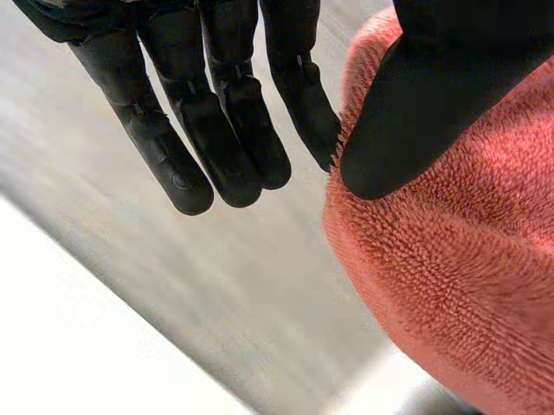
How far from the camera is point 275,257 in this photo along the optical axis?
22.29 inches

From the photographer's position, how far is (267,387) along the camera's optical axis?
0.58 metres

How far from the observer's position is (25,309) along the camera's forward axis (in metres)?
0.53

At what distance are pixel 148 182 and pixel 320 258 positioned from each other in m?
0.31

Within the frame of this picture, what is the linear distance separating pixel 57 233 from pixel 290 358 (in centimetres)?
43.8

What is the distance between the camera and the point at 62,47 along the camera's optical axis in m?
0.55

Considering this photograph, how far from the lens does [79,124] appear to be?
55.1cm

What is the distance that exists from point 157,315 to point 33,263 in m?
0.21

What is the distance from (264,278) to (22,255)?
1.257ft

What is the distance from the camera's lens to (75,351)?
1.744 ft

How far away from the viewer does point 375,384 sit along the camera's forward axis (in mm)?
580

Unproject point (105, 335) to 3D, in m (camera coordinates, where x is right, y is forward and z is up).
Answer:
(-0.276, 0.539, -0.200)

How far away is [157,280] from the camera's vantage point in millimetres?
564

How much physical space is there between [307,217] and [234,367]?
0.930 ft

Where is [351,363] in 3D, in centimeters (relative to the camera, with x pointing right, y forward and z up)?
(12.5, 57.8, -26.2)

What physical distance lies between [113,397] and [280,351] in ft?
0.90

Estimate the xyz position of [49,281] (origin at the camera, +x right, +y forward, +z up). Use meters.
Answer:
(-0.361, 0.533, -0.113)

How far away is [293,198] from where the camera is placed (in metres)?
0.56
